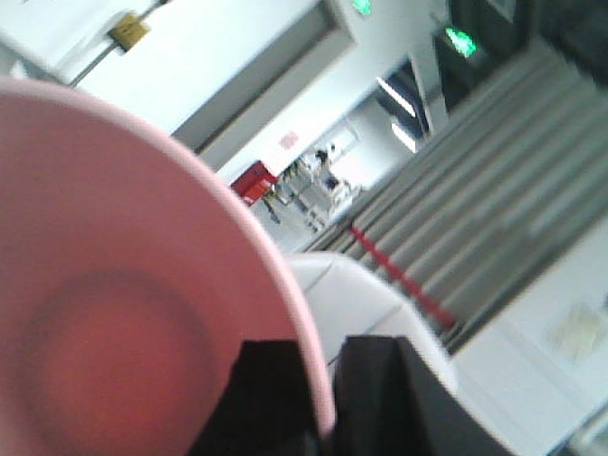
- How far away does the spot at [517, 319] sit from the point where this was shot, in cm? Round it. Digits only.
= 292
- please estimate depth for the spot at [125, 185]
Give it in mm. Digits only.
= 138
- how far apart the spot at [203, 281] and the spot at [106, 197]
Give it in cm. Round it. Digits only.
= 3
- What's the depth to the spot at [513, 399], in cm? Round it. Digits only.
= 281
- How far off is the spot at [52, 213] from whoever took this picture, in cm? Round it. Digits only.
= 15
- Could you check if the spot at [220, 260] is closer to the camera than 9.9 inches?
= yes
